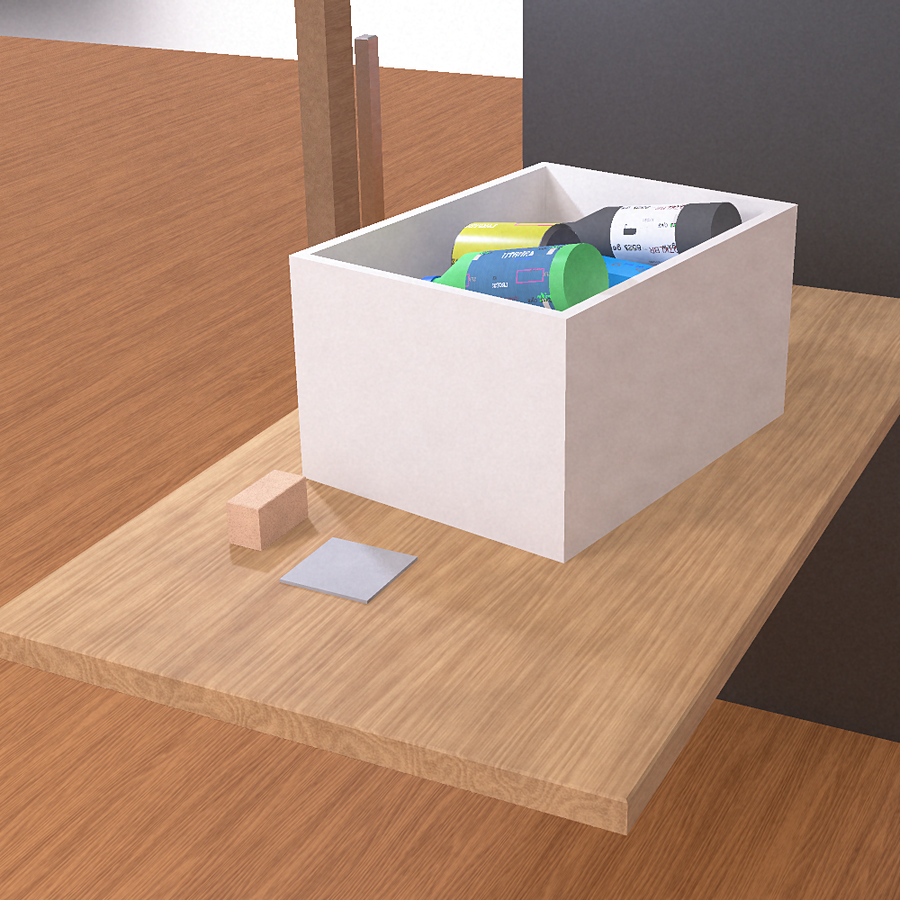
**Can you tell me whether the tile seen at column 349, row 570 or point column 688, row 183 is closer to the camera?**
tile seen at column 349, row 570

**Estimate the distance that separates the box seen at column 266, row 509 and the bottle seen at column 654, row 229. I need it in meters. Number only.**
0.48

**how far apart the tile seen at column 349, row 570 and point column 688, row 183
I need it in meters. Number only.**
0.90

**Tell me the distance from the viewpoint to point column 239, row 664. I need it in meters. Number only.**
1.27

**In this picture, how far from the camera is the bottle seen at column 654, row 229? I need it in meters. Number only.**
1.61

